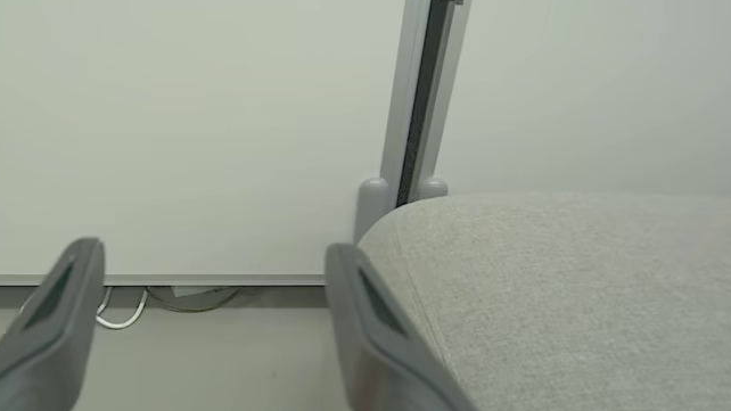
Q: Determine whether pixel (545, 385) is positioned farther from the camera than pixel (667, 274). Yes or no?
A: No
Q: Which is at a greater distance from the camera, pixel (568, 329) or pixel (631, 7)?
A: Pixel (631, 7)
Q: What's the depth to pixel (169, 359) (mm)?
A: ~742 mm
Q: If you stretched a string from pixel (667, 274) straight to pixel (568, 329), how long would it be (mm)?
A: ~95 mm
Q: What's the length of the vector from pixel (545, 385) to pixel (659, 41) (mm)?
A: ~596 mm
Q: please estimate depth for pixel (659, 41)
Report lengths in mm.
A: ~768 mm
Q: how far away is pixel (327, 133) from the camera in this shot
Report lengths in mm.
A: ~740 mm
